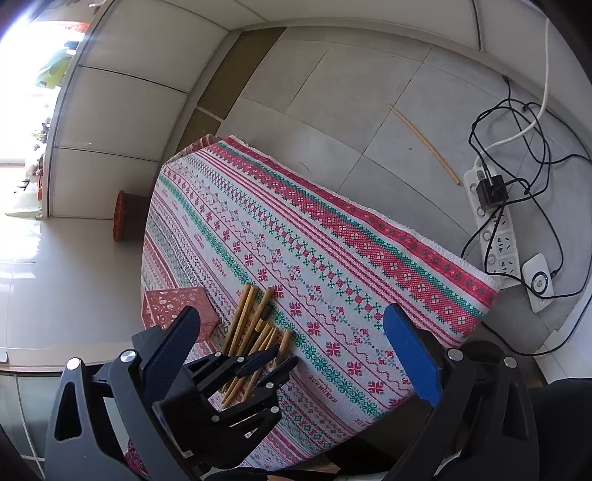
Input: Say which is nearer to the lens: the stray chopstick at (426, 143) or the spot at (180, 117).
Output: the stray chopstick at (426, 143)
Input: Say which is nearer to the lens: the red stool at (120, 217) or the spot at (427, 164).
Output: the spot at (427, 164)
Input: Say which is nearer to the lens: the spot at (171, 96) or the spot at (349, 177).
Output: the spot at (349, 177)
Input: Say which is nearer to the lens: the spot at (325, 132) or the spot at (463, 109).
Output: the spot at (463, 109)
Input: Between the spot at (325, 132) and the red stool at (120, 217), what's the distance? Spell it out.
Output: ninety-four centimetres
